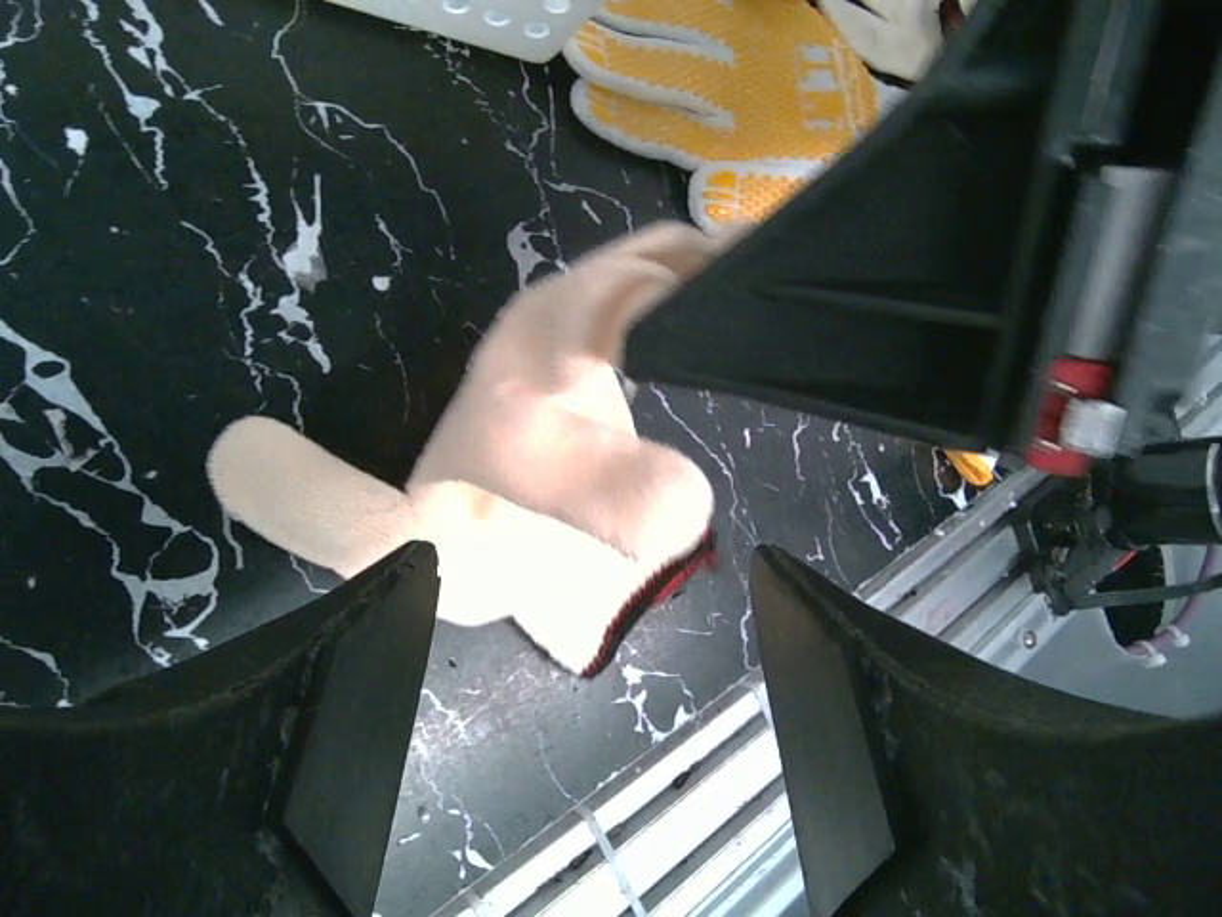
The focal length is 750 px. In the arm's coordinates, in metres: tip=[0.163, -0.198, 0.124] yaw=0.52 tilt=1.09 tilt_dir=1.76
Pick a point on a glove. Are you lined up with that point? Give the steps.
Glove: at (608, 526)
Spot straight below the gripper: (410, 558)
Error right in the picture ≈ 0.018 m
Error up in the picture ≈ 0.008 m
Picture right, in the arm's axes = (cos(yaw), sin(yaw)) = (cos(0.52), sin(0.52)) = (0.868, 0.497)
Picture up, in the arm's axes = (-sin(yaw), cos(yaw)) = (-0.497, 0.868)
Move = error right × picture right + error up × picture up = 0.018 × (0.868, 0.497) + 0.008 × (-0.497, 0.868) = (0.012, 0.016) m
Target = tip + move = (0.163, -0.198) + (0.012, 0.016) = (0.175, -0.182) m
Distance to move = √(0.012² + 0.016²) = 0.02000 m
Lined up (within 0.02 m)? 0.02000 ≥ 0.02, so no
